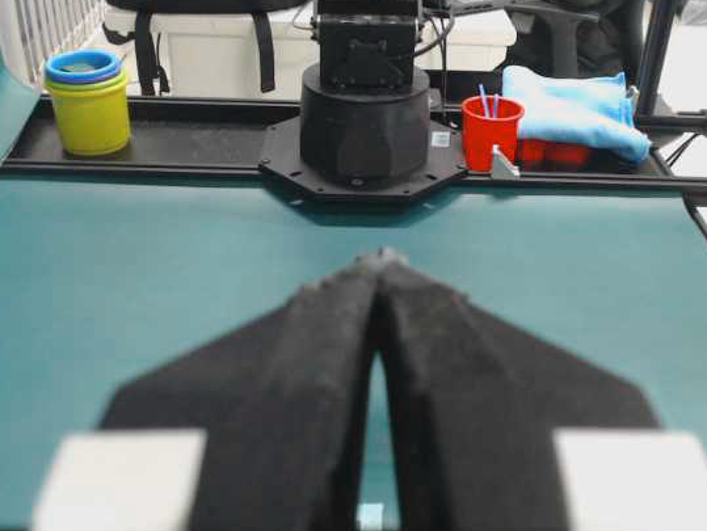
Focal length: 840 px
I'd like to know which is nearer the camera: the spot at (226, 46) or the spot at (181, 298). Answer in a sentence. The nearer to the camera, of the spot at (226, 46) and the spot at (181, 298), is the spot at (181, 298).
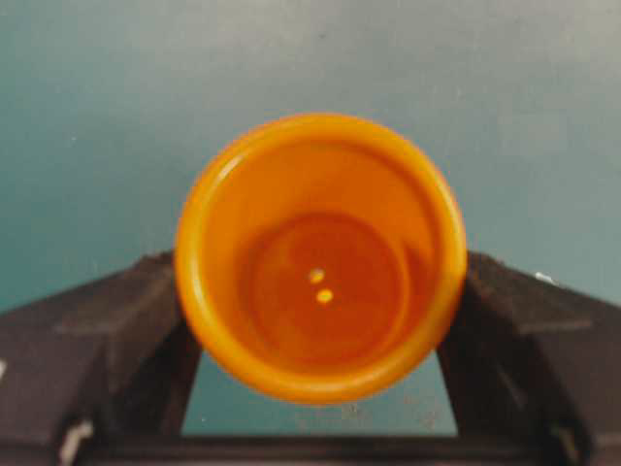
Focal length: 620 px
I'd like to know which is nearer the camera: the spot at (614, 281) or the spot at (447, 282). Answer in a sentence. The nearer to the camera, of the spot at (614, 281) and the spot at (447, 282), is the spot at (447, 282).
